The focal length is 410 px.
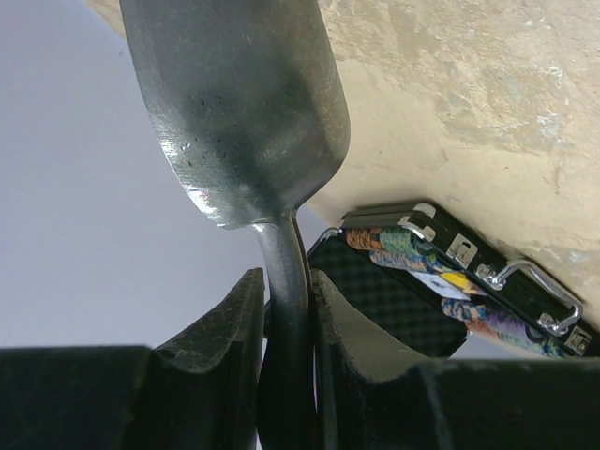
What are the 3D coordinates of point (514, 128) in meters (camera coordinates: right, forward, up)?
(0.129, 0.247, 0.058)

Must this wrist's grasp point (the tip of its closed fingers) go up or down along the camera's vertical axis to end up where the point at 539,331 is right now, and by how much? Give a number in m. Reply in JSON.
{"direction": "down", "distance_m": 0.087}

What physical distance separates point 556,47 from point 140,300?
63.0cm

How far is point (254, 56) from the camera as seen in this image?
87mm

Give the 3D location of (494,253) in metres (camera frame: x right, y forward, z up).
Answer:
(0.200, 0.421, -0.030)

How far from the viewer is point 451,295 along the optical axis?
0.583m

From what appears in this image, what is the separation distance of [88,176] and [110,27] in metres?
0.198

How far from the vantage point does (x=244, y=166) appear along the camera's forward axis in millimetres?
95

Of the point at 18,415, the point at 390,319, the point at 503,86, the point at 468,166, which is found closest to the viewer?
the point at 18,415

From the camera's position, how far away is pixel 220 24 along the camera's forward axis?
84mm

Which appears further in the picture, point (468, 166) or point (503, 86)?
point (468, 166)

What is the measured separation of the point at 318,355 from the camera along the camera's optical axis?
111 millimetres

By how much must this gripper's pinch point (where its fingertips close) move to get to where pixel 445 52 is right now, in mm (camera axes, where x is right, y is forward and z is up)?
(84, 76, 122)

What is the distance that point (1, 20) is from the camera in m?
0.464

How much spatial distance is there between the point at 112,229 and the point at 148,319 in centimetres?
16.6

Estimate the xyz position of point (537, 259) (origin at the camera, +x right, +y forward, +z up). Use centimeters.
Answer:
(22.4, 38.5, -3.2)

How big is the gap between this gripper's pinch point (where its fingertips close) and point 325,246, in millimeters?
470

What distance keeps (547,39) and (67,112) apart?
543mm

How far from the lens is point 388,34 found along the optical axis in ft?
0.777

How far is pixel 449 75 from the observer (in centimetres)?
23.8

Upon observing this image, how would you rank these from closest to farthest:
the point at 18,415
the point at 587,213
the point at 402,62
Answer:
the point at 18,415 → the point at 402,62 → the point at 587,213

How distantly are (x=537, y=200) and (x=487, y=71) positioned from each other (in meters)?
0.127

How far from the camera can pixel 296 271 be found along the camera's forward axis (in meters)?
0.111

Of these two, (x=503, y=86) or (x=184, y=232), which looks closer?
(x=503, y=86)

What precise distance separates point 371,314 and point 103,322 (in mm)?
420

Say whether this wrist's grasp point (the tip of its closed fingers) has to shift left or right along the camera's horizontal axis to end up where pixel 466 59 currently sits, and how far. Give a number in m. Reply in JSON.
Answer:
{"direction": "right", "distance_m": 0.094}

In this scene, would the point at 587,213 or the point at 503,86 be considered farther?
the point at 587,213
